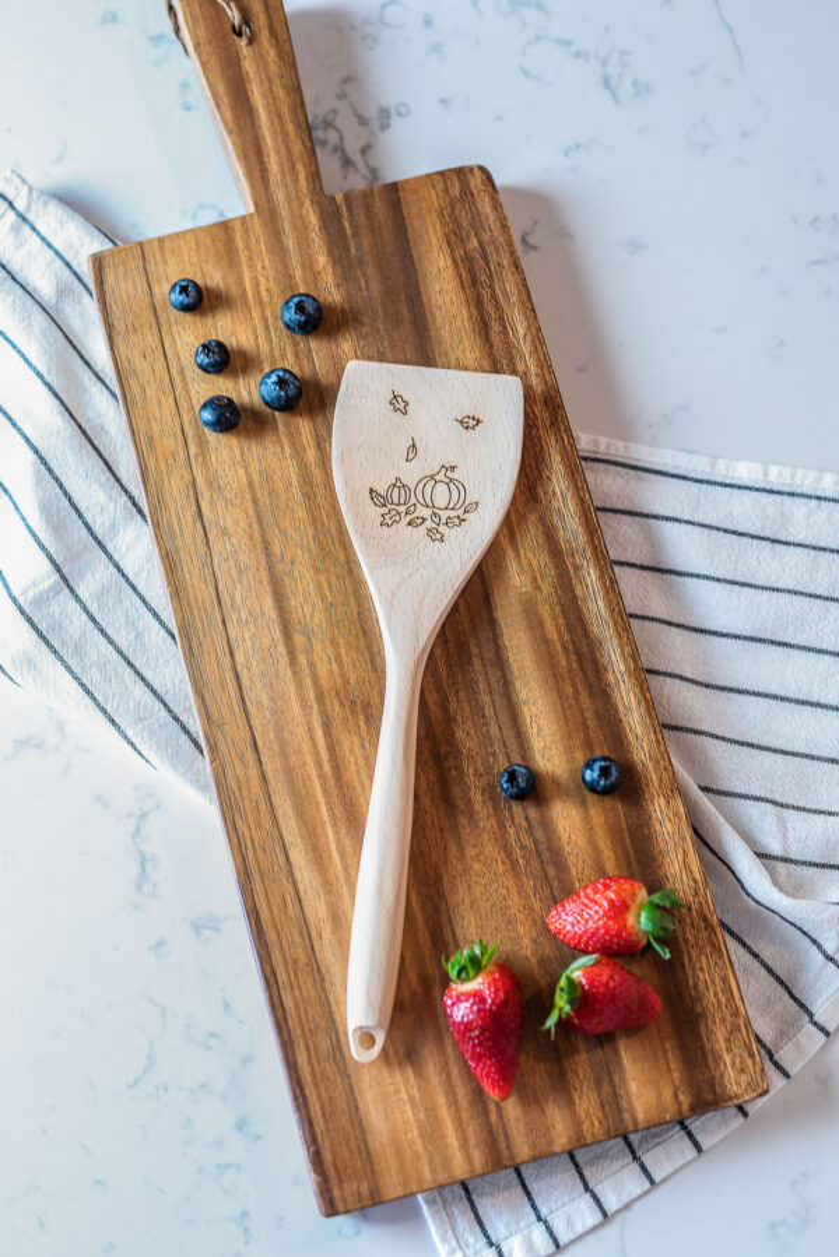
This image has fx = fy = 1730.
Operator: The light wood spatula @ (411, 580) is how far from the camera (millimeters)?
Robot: Depth: 769mm.
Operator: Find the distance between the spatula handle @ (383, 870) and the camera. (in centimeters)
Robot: Close to 72.9cm.
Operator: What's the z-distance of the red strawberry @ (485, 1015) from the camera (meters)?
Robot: I'd estimate 0.705m.
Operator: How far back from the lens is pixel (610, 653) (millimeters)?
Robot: Close to 775mm.
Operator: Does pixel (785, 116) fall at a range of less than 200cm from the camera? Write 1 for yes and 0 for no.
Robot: 1
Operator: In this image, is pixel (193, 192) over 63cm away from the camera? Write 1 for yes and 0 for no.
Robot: 1
